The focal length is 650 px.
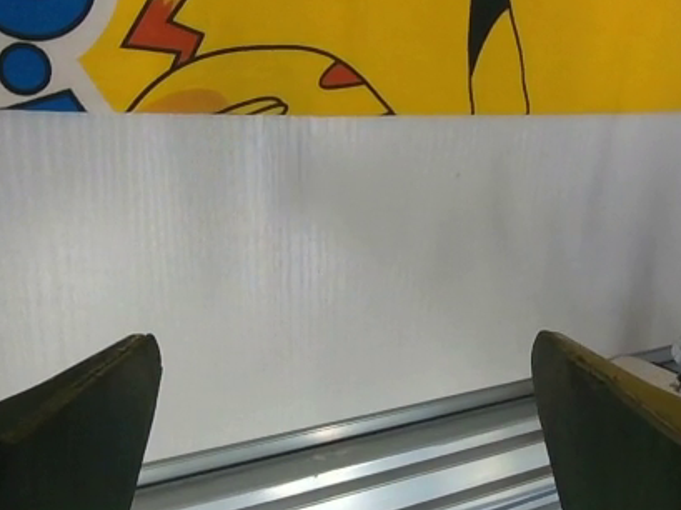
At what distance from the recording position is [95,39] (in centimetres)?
23.2

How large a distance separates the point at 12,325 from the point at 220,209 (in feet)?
0.308

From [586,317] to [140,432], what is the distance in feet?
1.054

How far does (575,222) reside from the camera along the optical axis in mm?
363

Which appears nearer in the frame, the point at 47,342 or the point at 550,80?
the point at 47,342

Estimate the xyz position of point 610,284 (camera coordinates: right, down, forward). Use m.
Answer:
(0.163, 0.018, 0.392)

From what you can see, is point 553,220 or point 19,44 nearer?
point 19,44

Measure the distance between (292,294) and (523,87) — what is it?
150mm

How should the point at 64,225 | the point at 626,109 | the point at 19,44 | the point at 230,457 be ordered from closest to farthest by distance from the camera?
the point at 19,44, the point at 64,225, the point at 230,457, the point at 626,109

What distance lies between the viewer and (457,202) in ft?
1.063

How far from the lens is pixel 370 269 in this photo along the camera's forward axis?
31.6 centimetres

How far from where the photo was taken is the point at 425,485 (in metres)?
0.379

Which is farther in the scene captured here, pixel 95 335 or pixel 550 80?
pixel 550 80

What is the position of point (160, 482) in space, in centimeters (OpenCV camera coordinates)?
(-8.6, 10.9, 30.8)

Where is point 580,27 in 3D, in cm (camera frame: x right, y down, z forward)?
(11.8, -11.1, 31.9)

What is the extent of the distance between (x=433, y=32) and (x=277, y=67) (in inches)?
2.92

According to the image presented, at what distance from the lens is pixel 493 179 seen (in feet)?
1.079

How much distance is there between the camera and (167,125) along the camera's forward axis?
0.253m

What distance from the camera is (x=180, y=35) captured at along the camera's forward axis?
9.60 inches

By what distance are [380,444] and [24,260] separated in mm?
207

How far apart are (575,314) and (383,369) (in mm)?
130

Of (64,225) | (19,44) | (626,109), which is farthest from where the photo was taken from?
(626,109)

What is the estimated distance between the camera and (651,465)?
0.293 feet
